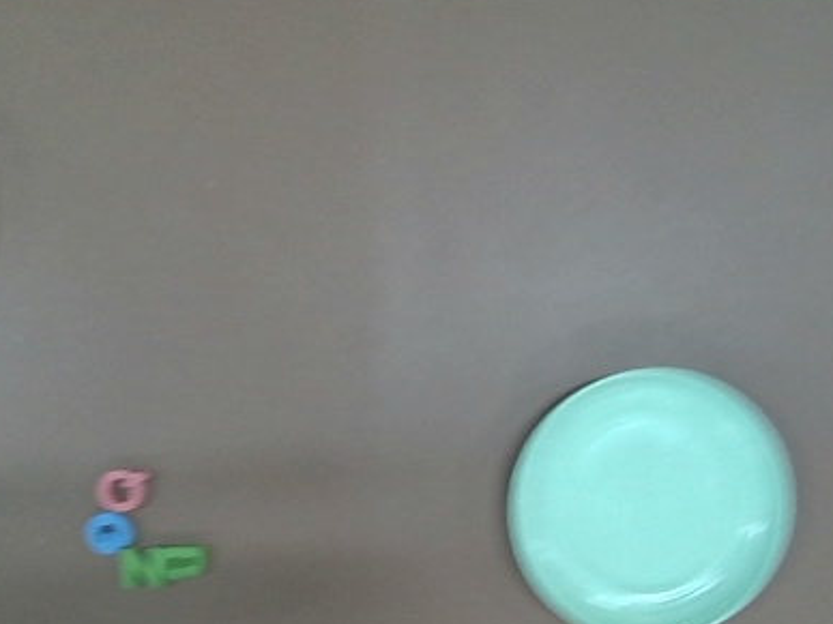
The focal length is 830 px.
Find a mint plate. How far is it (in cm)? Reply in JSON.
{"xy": [651, 509], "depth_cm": 61.4}
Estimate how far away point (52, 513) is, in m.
0.628
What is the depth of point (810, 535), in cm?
61.7
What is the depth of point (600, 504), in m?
0.615
